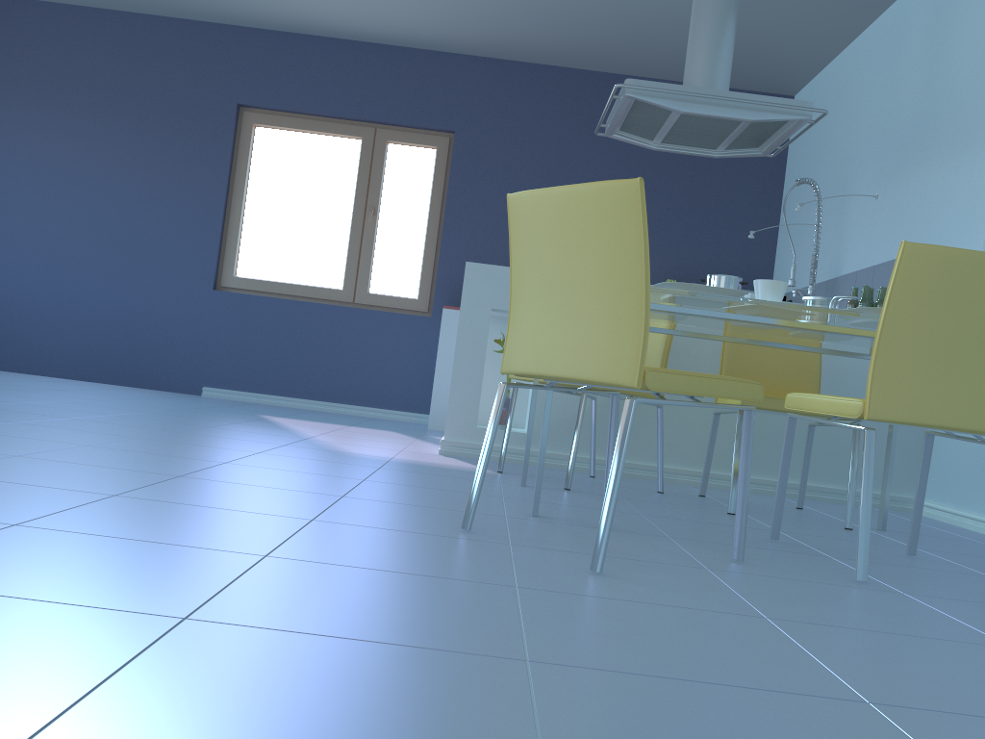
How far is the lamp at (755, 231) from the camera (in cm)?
503.7
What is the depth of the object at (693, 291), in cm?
219.1
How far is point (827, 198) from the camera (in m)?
4.252
